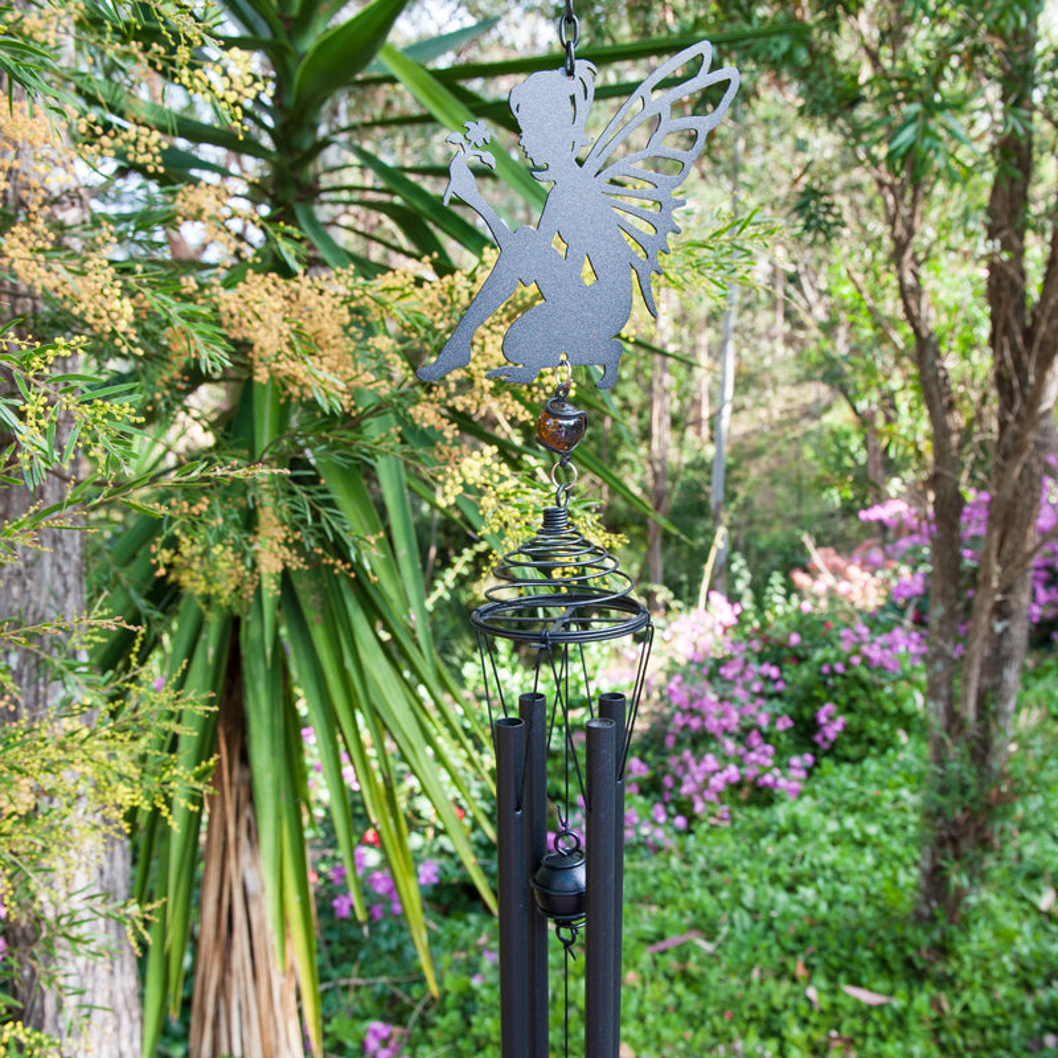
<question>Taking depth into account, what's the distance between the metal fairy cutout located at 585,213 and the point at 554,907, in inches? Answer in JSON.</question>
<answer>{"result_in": 11.2}</answer>
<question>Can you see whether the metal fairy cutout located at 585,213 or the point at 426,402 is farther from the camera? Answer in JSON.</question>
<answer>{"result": "point at 426,402"}</answer>
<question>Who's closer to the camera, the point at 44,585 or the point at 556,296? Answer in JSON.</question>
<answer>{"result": "point at 556,296"}</answer>
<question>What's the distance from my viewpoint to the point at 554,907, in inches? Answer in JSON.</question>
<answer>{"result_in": 18.7}</answer>
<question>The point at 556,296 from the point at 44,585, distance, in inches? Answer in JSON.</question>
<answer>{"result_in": 14.7}</answer>
